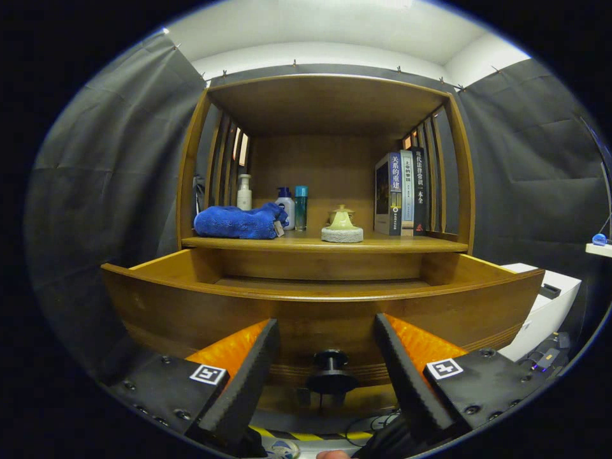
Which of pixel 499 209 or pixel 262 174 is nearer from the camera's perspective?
pixel 262 174

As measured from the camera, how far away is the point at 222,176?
20.03 inches

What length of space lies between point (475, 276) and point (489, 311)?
0.150 metres

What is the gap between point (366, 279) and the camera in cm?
47.1

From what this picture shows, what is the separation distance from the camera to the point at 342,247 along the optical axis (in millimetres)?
332

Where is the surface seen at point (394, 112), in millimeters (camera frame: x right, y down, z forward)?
(228, -369, 444)

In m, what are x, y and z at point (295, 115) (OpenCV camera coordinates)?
(-0.038, -0.376, 0.514)

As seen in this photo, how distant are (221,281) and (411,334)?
1.440ft

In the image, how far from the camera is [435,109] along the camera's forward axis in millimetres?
370

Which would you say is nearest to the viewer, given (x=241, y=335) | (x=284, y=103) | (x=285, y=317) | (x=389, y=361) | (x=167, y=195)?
(x=389, y=361)

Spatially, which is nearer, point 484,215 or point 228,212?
point 228,212

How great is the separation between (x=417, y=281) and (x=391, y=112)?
517mm

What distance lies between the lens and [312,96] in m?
0.407

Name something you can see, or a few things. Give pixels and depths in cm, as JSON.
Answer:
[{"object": "pulled-out drawer", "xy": [319, 306], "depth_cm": 14.5}]

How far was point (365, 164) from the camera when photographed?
2.195ft

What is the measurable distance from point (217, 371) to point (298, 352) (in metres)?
0.100

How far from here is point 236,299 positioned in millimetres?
150

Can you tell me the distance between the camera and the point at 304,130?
0.626m
